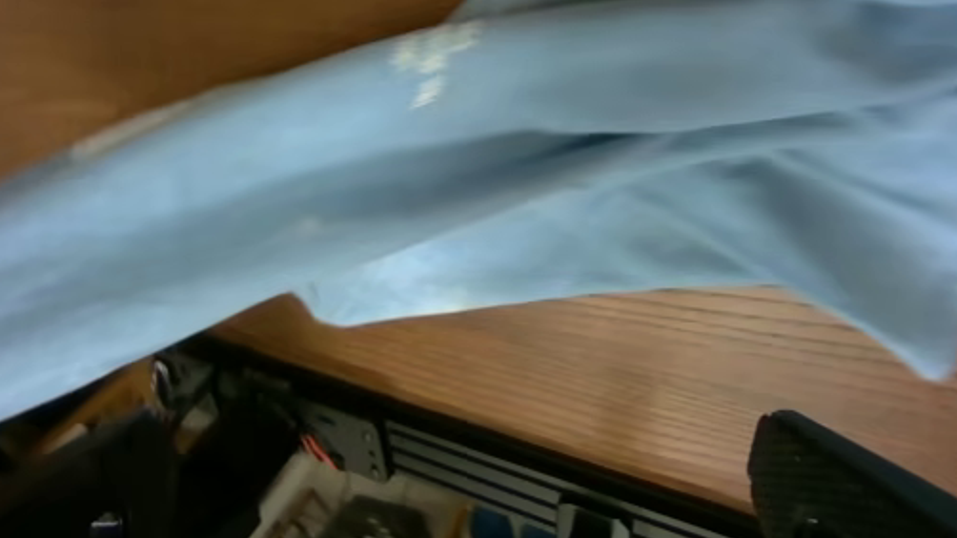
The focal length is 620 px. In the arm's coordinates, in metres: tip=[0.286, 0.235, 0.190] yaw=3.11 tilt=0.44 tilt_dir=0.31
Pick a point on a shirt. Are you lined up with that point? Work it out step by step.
Shirt: pixel (622, 123)
Going straight down, the gripper lands at: (658, 71)
Error right in the picture ≈ -0.010 m
Error up in the picture ≈ -0.023 m
Picture right, in the arm's axes = (cos(yaw), sin(yaw)) = (cos(3.11), sin(3.11)) = (-1.000, 0.032)
Picture up, in the arm's axes = (-sin(yaw), cos(yaw)) = (-0.032, -1.000)
Move = error right × picture right + error up × picture up = -0.010 × (-1.000, 0.032) + (-0.023) × (-0.032, -1.000) = (0.011, 0.023) m
Goal = tip + move = (0.286, 0.235) + (0.011, 0.023) = (0.297, 0.258) m
Distance to move = √(0.011² + 0.023²) = 0.025 m
Lined up (within 0.02 m)? 0.025 ≥ 0.02, so no
